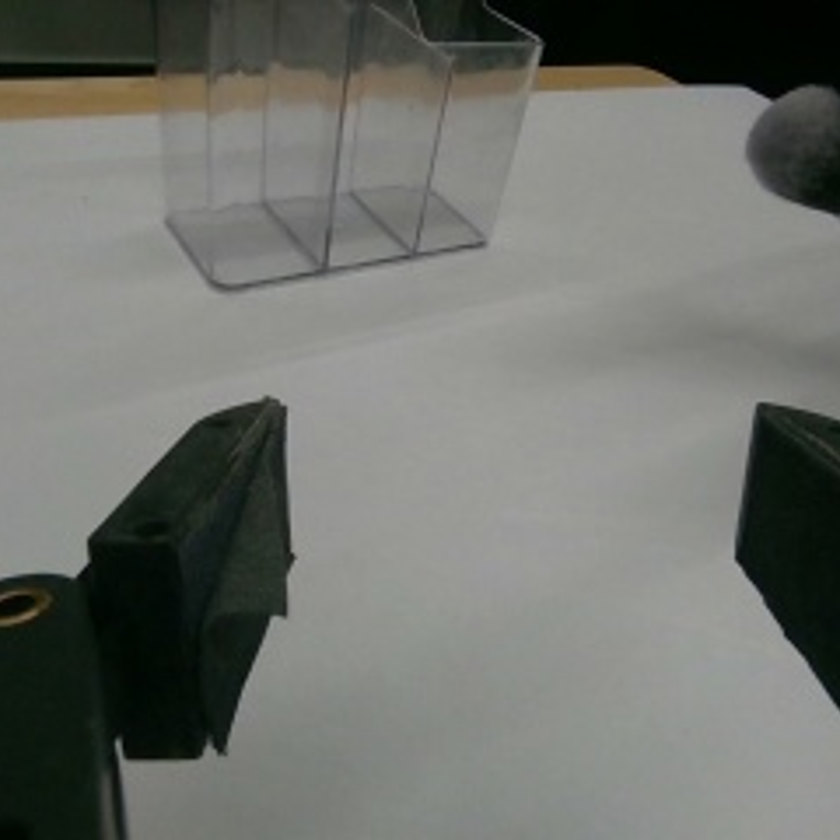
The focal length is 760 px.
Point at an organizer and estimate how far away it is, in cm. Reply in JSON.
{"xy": [344, 106], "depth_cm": 24.9}
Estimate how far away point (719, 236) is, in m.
0.398
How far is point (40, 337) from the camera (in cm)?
23.5
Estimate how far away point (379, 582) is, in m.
0.193
